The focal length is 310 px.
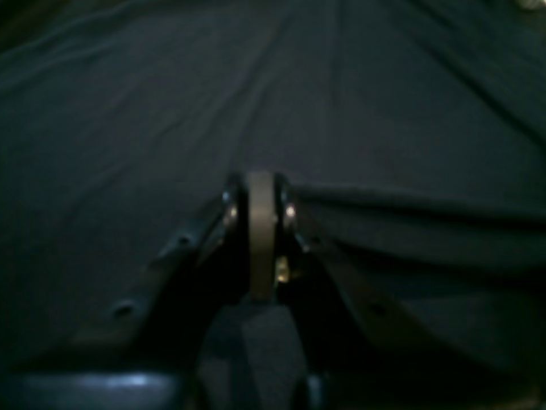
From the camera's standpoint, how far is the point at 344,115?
276 millimetres

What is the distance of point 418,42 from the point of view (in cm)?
32.0

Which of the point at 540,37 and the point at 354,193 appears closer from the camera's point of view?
the point at 354,193

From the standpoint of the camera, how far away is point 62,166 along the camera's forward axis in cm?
22.1

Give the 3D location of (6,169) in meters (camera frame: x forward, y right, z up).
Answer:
(0.214, -0.196, 0.026)

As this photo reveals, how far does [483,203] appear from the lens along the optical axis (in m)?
0.26

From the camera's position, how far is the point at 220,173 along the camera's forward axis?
0.24 m

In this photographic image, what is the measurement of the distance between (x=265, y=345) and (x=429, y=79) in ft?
0.93

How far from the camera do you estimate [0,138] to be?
0.22 metres

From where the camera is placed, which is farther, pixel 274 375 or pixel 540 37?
pixel 540 37

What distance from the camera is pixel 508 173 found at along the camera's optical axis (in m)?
0.28

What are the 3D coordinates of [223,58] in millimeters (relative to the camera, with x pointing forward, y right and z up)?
(277, -45, 132)

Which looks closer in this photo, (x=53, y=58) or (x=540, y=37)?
(x=53, y=58)

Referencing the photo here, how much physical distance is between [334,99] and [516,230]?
7.22 inches

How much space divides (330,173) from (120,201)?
0.16 m

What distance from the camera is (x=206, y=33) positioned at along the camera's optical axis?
0.28 meters

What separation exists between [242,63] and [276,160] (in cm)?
10.0

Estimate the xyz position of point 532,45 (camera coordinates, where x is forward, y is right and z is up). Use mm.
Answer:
(350, 281, 173)

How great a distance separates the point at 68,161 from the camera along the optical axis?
22.4 cm

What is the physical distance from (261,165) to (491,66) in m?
0.27

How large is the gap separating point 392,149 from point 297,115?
0.09m
